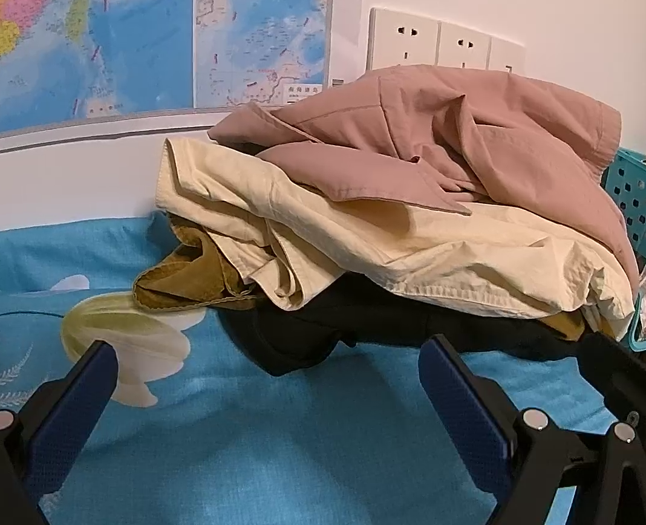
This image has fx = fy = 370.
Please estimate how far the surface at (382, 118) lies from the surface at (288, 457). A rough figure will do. Roughly 257 mm in a straight line.
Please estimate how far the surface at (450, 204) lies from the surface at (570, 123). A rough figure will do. Roughly 335 mm in a straight line.
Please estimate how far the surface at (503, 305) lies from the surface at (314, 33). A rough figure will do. Roughly 305 mm in a straight line.
